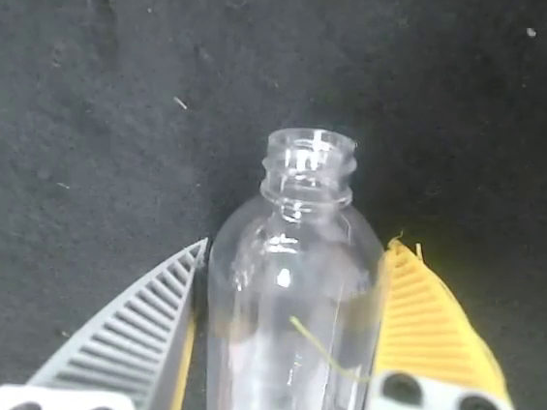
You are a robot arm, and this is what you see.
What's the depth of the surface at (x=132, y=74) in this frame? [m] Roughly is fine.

0.11

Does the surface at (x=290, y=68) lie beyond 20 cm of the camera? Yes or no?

no

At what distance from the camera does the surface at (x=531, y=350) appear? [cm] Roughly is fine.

14

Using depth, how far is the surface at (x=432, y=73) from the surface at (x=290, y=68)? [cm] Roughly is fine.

3

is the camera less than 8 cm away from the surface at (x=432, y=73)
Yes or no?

no

